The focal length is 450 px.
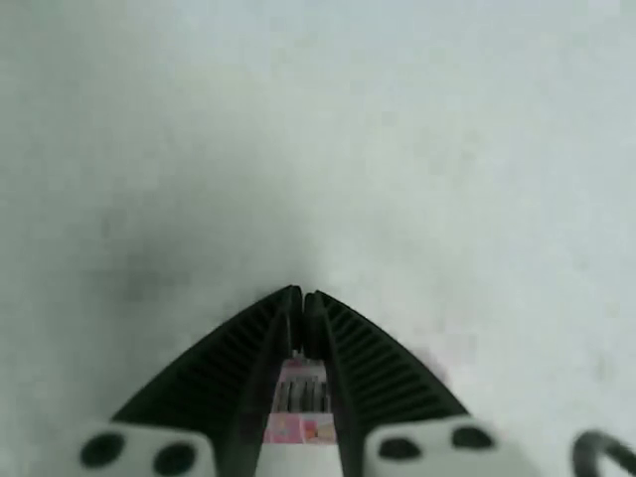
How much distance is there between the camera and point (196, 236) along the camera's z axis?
0.416 ft

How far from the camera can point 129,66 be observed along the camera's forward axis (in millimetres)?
112

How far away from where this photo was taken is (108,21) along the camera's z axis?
0.355 feet

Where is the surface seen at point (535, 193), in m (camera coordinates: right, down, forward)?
(0.055, -0.012, 0.119)

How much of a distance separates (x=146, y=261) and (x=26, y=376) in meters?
0.061

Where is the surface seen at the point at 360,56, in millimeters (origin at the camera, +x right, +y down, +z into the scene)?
(8, -44, 108)

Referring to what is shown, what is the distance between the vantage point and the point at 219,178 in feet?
0.396

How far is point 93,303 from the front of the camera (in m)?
0.137

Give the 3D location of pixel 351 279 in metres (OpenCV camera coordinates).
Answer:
(0.007, 0.012, 0.130)

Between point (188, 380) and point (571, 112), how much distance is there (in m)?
0.110

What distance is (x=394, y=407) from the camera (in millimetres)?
88

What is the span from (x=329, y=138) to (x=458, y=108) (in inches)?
1.30

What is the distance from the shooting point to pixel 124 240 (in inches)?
5.07

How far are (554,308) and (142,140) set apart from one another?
0.124 meters

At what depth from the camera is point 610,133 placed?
113 mm

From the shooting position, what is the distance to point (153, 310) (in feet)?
0.449

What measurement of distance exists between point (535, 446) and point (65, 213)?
16.5 centimetres

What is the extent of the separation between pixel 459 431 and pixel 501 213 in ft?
0.209
